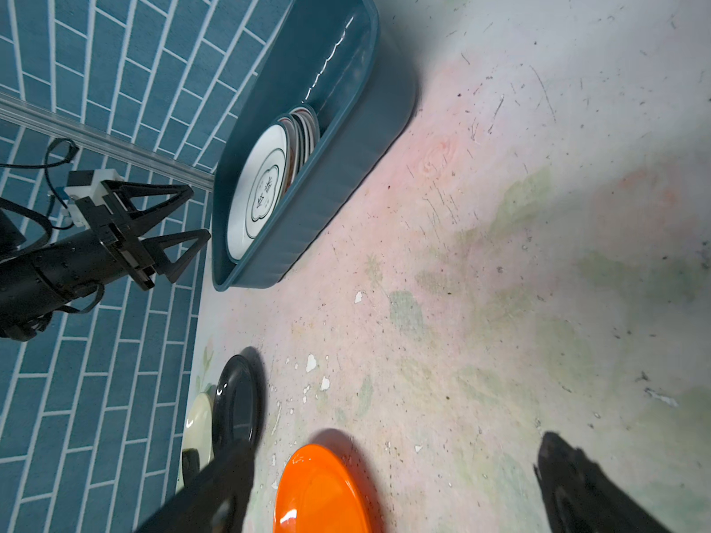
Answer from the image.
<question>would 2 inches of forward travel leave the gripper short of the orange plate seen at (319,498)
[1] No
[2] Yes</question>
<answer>2</answer>
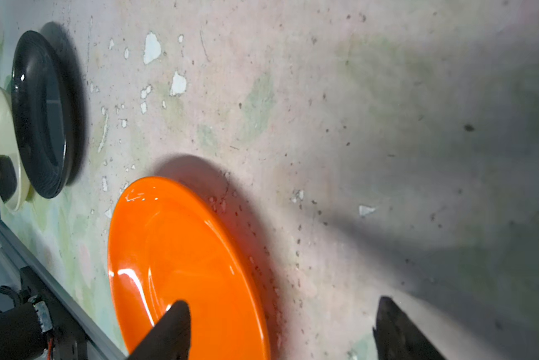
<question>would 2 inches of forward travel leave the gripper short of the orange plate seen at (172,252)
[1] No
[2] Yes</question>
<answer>2</answer>
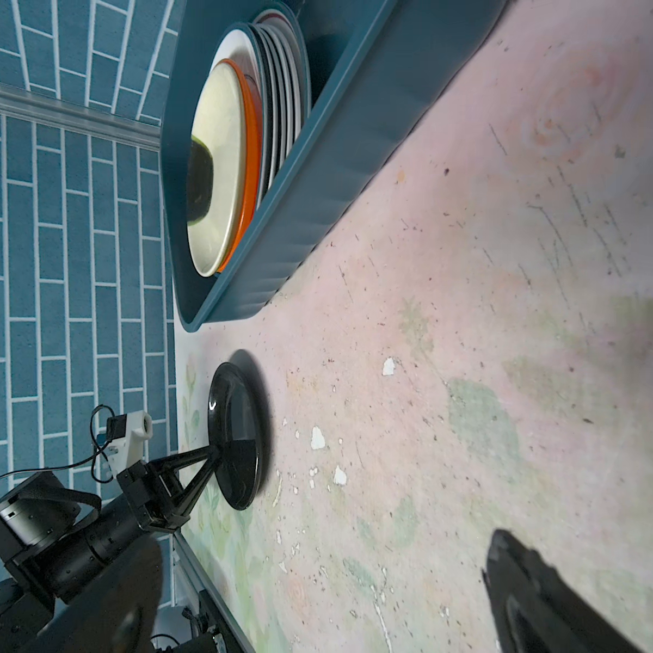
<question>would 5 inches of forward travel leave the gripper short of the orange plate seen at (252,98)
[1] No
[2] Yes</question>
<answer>2</answer>
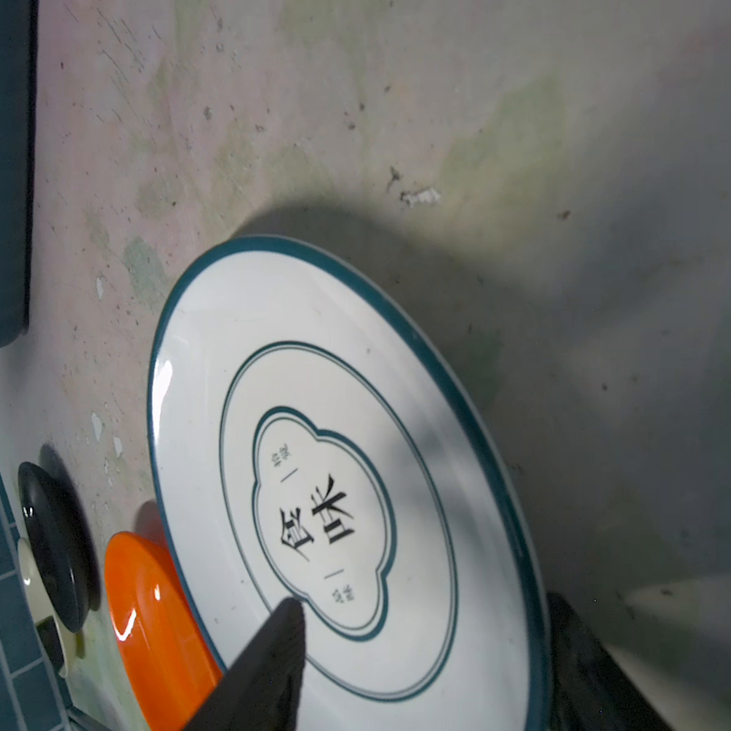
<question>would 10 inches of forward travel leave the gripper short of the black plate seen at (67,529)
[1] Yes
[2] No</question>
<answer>2</answer>
